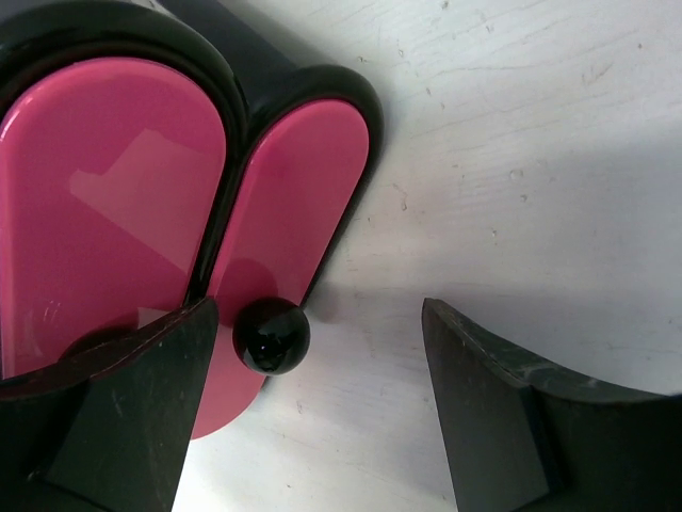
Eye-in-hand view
[request] Give the 3D distance separating point (242, 123) and point (93, 362). In inches, please. No need to be exact.
[reply] 3 inches
[request] Could you estimate how far point (93, 362) is from the camera, in inches? No need to be exact.
[reply] 3 inches
[request] depth from camera for point (242, 123)
In inches, please. No need to be exact.
[reply] 4 inches
[request] distance from camera to point (269, 338), in inches? No need to be exact.
[reply] 6 inches
[request] How far does the camera sit from point (640, 43), in inches? No need to be exact.
[reply] 4 inches
[request] Work out whether point (579, 491) or point (573, 89) is the more distant one.
[reply] point (573, 89)
[request] Is point (185, 308) less than 3 inches away from where the picture was taken? True or false?
[reply] false
